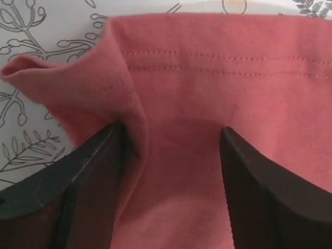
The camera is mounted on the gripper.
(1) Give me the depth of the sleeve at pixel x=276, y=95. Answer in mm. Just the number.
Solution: 153
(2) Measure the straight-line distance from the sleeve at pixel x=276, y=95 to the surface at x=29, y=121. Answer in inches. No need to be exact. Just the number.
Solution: 4
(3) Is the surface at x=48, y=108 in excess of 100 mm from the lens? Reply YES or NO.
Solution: YES
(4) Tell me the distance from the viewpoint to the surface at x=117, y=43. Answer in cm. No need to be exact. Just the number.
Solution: 14
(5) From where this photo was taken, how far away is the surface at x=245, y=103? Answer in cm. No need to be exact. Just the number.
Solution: 15
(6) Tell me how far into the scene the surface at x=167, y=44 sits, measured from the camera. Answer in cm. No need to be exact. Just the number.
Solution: 14
